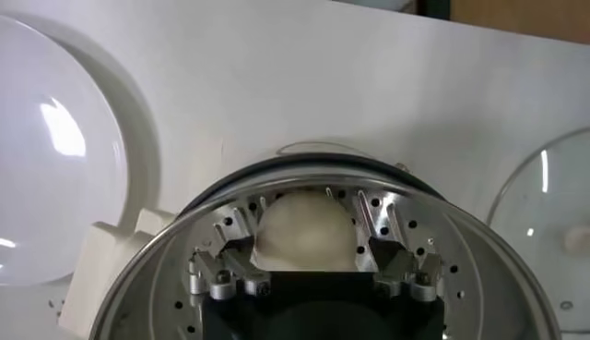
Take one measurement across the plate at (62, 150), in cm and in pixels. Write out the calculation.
Physical size ≈ 28.4 cm
Edge pixels: (64, 50), (64, 275)
Size in pixels = 275 - 50 = 225 px
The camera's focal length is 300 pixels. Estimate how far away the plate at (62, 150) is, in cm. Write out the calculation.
Distance = focal length · physical size / size in pixels = 300 · 28.4 / 225 = 37.9 cm
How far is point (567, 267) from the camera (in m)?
0.403
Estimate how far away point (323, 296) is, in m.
0.146
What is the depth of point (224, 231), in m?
0.261
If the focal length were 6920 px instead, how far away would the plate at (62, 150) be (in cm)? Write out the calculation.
Distance = focal length · physical size / size in pixels = 6920 · 28.4 / 225 = 873.5 cm
